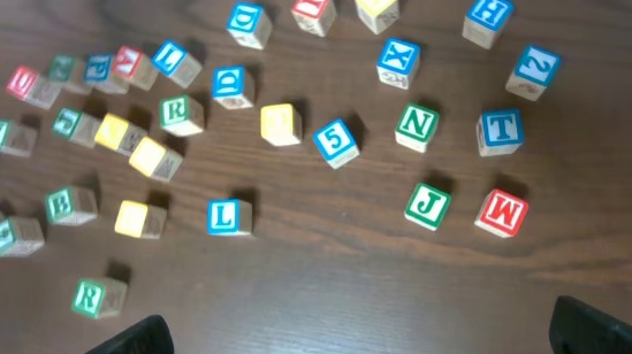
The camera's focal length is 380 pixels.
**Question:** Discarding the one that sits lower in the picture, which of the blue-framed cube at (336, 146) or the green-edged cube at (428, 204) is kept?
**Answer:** the blue-framed cube

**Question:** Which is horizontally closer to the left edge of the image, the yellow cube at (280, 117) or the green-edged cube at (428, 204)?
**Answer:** the yellow cube

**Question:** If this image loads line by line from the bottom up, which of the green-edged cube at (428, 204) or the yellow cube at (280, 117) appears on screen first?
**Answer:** the green-edged cube

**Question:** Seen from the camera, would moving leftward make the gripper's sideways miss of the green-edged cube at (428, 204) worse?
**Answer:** yes

